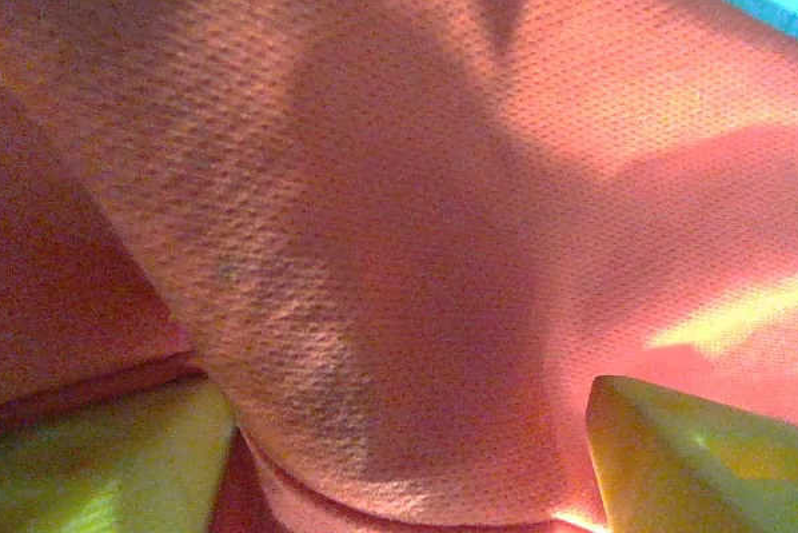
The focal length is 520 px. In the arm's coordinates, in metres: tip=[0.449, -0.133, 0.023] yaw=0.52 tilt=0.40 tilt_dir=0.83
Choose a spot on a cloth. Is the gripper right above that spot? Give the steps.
Cloth: pixel (441, 164)
Spot straight below the gripper: (407, 402)
Error right in the picture ~ 0.007 m
Error up in the picture ~ 0.042 m
Picture right, in the arm's axes = (cos(yaw), sin(yaw)) = (cos(0.52), sin(0.52)) = (0.868, 0.497)
Picture up, in the arm's axes = (-sin(yaw), cos(yaw)) = (-0.497, 0.868)
Move = error right * picture right + error up * picture up = 0.007 * (0.868, 0.497) + 0.042 * (-0.497, 0.868) = (-0.015, 0.040) m
New position = tip + move = (0.449, -0.133) + (-0.015, 0.040) = (0.434, -0.093) m
Distance to move = sqrt((-0.015)**2 + 0.040**2) = 0.043 m
Lined up (within 0.02 m)? 0.043 >= 0.02, so no
